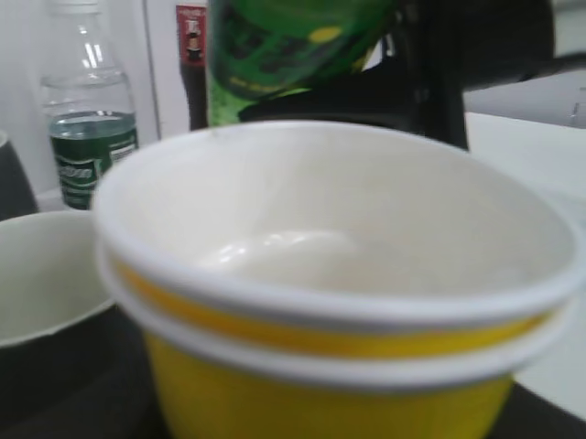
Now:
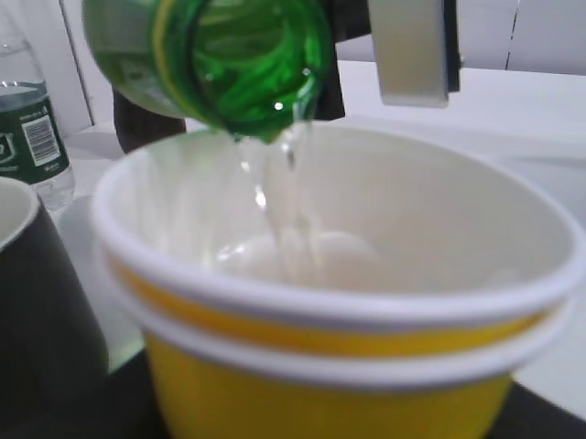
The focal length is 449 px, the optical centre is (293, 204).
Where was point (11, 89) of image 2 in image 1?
[102, 117]
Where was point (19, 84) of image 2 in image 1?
[113, 114]
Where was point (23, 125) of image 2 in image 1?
[111, 152]
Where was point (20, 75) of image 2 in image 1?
[115, 105]
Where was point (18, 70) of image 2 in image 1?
[115, 101]
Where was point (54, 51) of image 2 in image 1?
[135, 78]
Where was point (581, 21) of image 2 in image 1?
out of view
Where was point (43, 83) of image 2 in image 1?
[133, 114]
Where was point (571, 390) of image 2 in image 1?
out of view
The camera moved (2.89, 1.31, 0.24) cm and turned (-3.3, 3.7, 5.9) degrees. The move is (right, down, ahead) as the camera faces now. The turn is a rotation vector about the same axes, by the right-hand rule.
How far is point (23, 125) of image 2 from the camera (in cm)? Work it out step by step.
Match in image 1: (111, 152)
Lens distortion: small
Without the rotation = (111, 152) rotated by (3.3, -3.7, -5.9) degrees = (69, 145)
Disparity in x = 69 - 23 = 46 px
Pixels from centre = 69 - 293 = -224 px
Depth = (focal length × move right - pixels from centre × move ahead) / disparity = (449 × 2.89 - (-224) × 0.24) / 46 = (1297.61 - (-53.76)) / 46 = 1351.37 / 46 = 29.4 cm
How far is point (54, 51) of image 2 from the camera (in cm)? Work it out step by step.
Match in image 1: (135, 78)
Lens distortion: small
Without the rotation = (135, 78) rotated by (3.3, -3.7, -5.9) degrees = (84, 65)
Disparity in x = 84 - 54 = 30 px
Pixels from centre = 84 - 293 = -209 px
Depth = (focal length × move right - pixels from centre × move ahead) / disparity = (449 × 2.89 - (-209) × 0.24) / 30 = (1297.61 - (-50.16)) / 30 = 1347.77 / 30 = 44.9 cm
